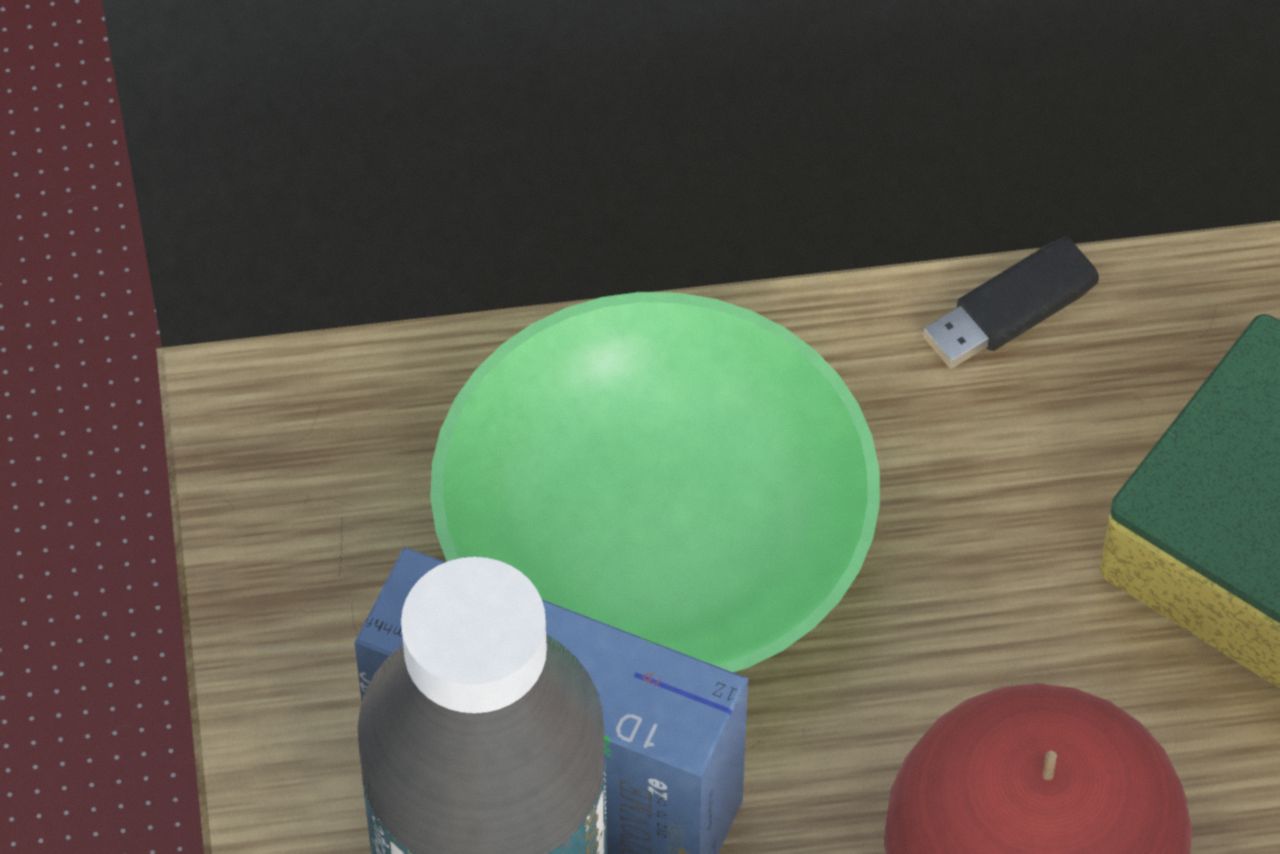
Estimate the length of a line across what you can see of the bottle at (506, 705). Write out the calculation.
Actual size ≈ 5.2 cm
Edges: (361, 705), (601, 705)
Size in pixels = 601 − 361 = 240 px
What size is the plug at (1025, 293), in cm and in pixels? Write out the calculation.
Actual size ≈ 4.7 cm
Edges: (935, 350), (1085, 257)
Size in pixels = √((1085 − 935)² + (350 − 257)²) = 176 px
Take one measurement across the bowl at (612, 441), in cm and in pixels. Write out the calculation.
Actual size ≈ 10.9 cm
Edges: (464, 385), (871, 541)
Size in pixels = √((871 − 464)² + (541 − 385)²) = 436 px
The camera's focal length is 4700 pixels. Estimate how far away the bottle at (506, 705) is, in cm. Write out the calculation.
Distance from the camera = focal length × actual size ÷ size in pixels = 4700 × 5.2 ÷ 240 = 101.8 cm
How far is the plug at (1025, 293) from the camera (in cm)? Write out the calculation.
Distance from the camera = focal length × actual size ÷ size in pixels = 4700 × 4.7 ÷ 176 = 125.5 cm
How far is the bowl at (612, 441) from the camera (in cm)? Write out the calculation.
Distance from the camera = focal length × actual size ÷ size in pixels = 4700 × 10.9 ÷ 436 = 117.5 cm
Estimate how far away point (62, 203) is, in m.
2.24
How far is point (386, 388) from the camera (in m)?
1.20
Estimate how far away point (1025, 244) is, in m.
1.56
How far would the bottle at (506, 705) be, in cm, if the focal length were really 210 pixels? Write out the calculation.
Distance from the camera = focal length × actual size ÷ size in pixels = 210 × 5.2 ÷ 240 = 4.5 cm
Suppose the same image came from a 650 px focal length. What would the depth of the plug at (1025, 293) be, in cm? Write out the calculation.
Distance from the camera = focal length × actual size ÷ size in pixels = 650 × 4.7 ÷ 176 = 17.4 cm
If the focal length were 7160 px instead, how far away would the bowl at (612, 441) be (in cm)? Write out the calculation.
Distance from the camera = focal length × actual size ÷ size in pixels = 7160 × 10.9 ÷ 436 = 179.0 cm
